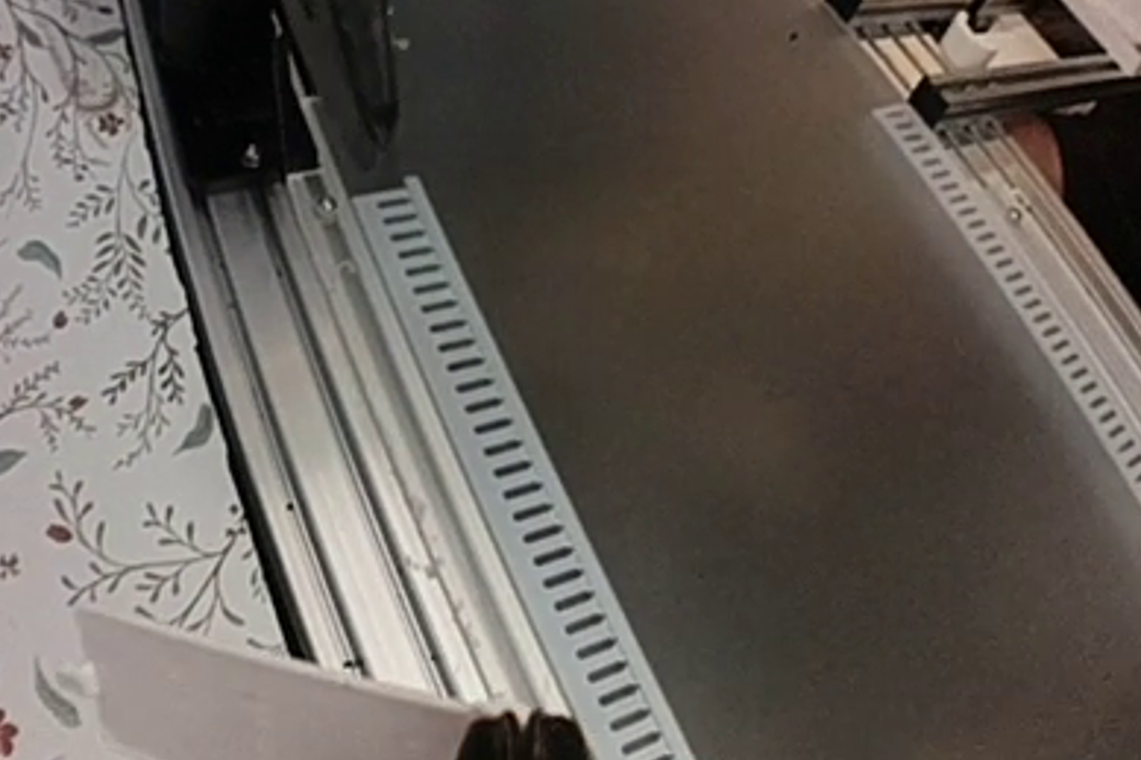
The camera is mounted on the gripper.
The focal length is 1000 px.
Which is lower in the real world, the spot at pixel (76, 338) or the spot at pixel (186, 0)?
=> The spot at pixel (76, 338).
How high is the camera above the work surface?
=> 39.5 centimetres.
